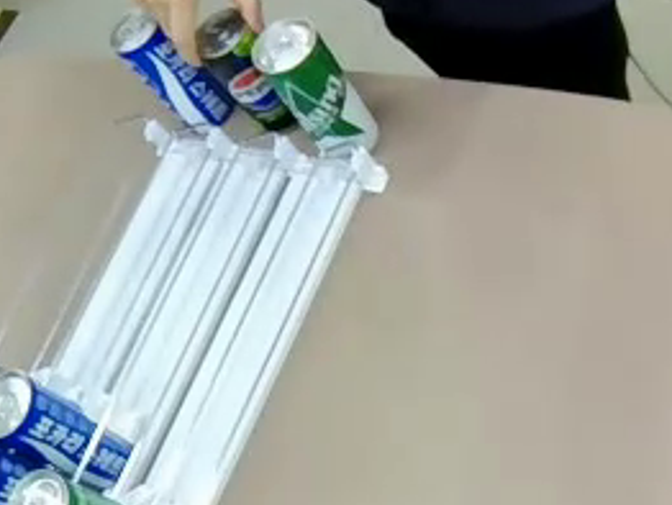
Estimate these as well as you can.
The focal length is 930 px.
### Tell me how far into the scene pixel (273, 326) sits, measured from the camera.
725 millimeters

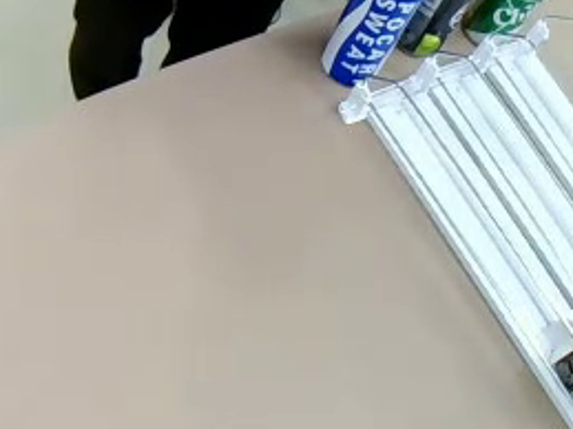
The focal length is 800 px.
### Tell me how far into the scene pixel (492, 67) sits, measured from the camera.
745 millimeters

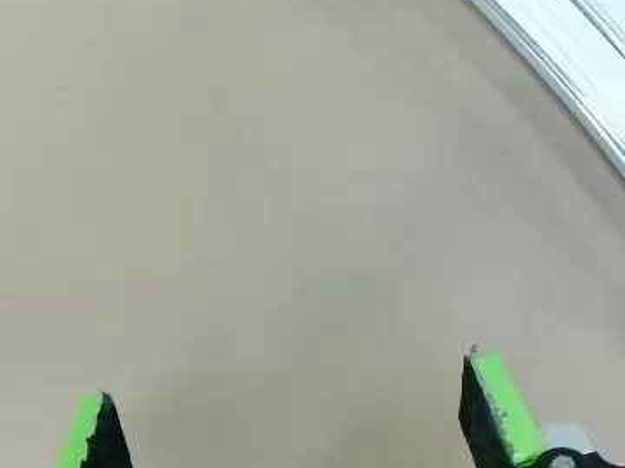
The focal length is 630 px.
### Tell me how far into the scene pixel (13, 148) sits, measured from the camera.
263 millimeters

